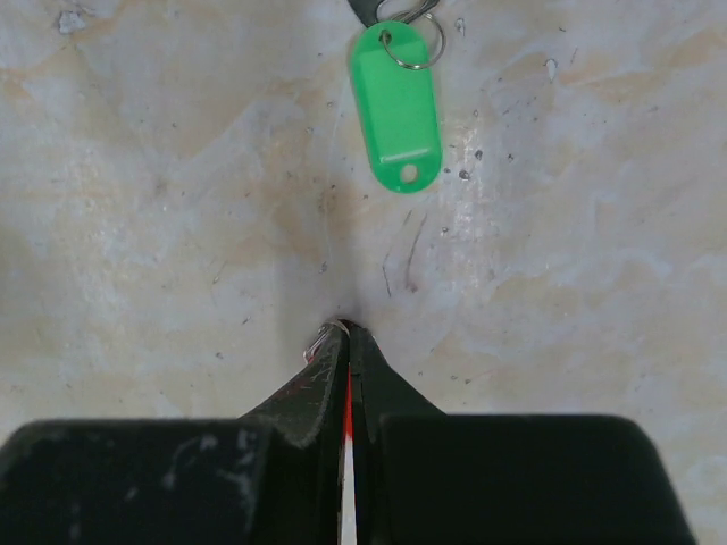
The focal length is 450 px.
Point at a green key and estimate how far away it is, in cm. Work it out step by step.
Position in the image: (394, 95)
Endpoints: (359, 113), (436, 101)
Apparent size = √((436 − 359)² + (113 − 101)²) = 78 px
Actual size ≈ 2.2 cm
Distance from the camera = focal length × actual size / apparent size = 450 × 2.2 / 78 = 12.7 cm
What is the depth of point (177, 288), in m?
0.151
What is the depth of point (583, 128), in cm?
13.7
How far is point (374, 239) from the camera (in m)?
0.147
